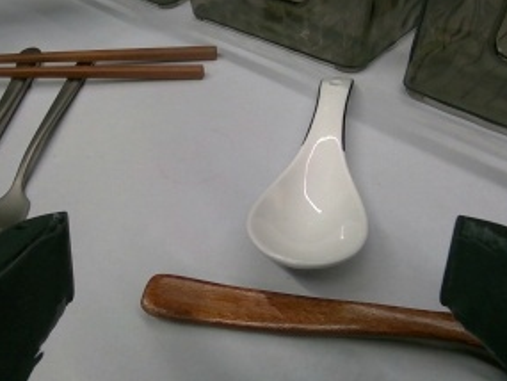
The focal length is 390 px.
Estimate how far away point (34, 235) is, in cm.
7.3
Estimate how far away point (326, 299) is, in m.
0.13
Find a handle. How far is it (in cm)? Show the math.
Pixel: (182, 298)
Endpoints: (309, 334), (314, 297)
Size in the image = sqrt((314 - 309)^2 + (334 - 297)^2) = 37 px
Physical size: about 1.2 cm
Distance = focal length * physical size / size in the image = 390 * 1.2 / 37 = 12.6 cm
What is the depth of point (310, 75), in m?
0.22
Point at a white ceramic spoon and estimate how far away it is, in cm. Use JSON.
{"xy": [306, 226], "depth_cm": 14.2}
